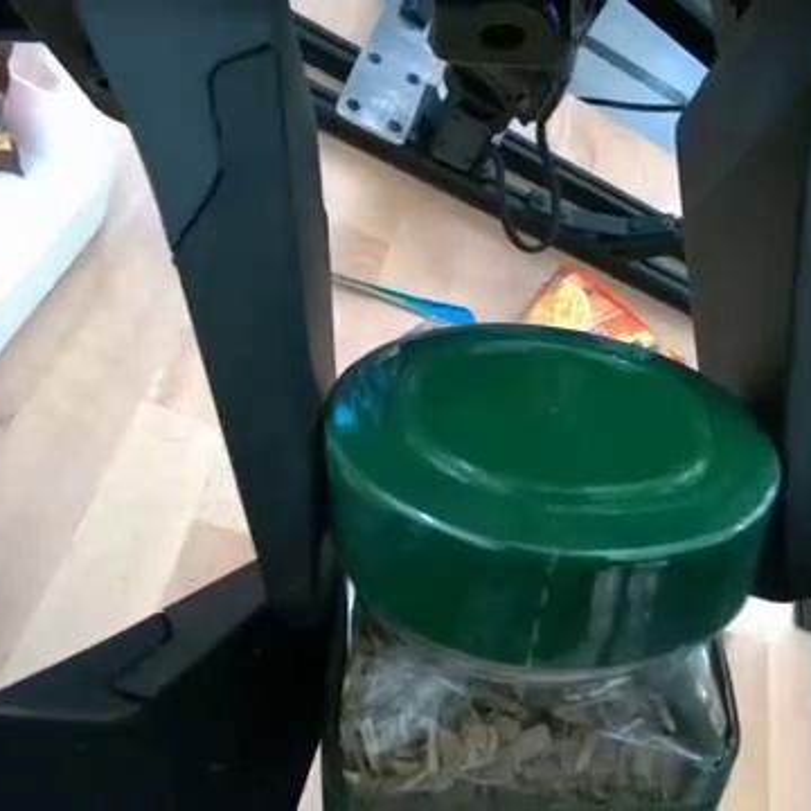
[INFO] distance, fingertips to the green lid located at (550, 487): 5.0 centimetres.
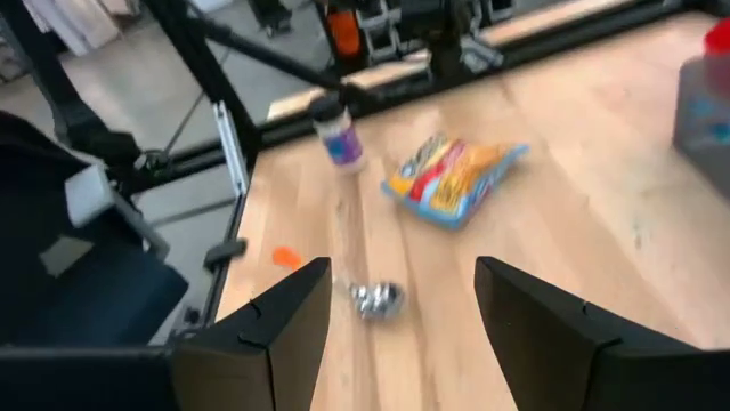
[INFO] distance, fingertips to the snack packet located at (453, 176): 30.4 centimetres.
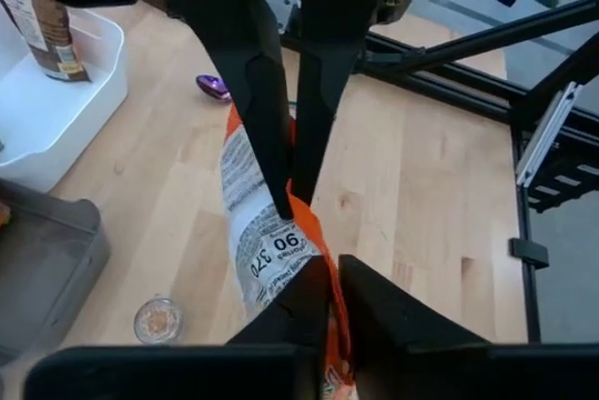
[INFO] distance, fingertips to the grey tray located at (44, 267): 34.4 centimetres.
